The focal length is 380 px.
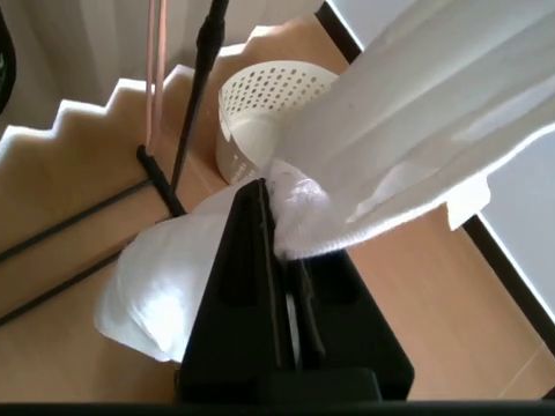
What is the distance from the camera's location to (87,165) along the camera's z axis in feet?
3.732

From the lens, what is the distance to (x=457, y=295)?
1.523m

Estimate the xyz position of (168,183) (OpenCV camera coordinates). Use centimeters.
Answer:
(-36.4, -8.1, 121.7)

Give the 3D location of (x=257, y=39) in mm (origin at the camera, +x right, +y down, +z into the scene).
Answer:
(-84, -660, 1476)

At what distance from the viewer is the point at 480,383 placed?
1457 mm

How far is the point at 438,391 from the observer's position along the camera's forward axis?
54.57 inches

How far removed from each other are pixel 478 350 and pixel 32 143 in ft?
5.664

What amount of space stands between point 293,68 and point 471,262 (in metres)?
1.061

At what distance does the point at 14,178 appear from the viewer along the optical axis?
41.22 inches

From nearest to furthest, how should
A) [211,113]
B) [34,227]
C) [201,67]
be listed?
[201,67] → [34,227] → [211,113]

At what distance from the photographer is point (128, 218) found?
3.765 ft

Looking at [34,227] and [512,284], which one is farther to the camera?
[512,284]

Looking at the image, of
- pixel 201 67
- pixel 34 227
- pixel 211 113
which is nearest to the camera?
pixel 201 67

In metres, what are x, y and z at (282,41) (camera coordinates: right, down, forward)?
(0.015, -0.670, 1.519)

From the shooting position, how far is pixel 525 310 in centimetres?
158.4

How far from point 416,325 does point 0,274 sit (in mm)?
1373

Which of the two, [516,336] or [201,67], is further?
[516,336]

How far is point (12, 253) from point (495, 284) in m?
1.745

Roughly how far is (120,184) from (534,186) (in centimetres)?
134.8

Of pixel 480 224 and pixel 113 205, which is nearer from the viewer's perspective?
pixel 113 205

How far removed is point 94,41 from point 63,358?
0.857 metres

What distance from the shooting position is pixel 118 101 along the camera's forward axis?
1230 millimetres

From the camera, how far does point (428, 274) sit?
1.499 m
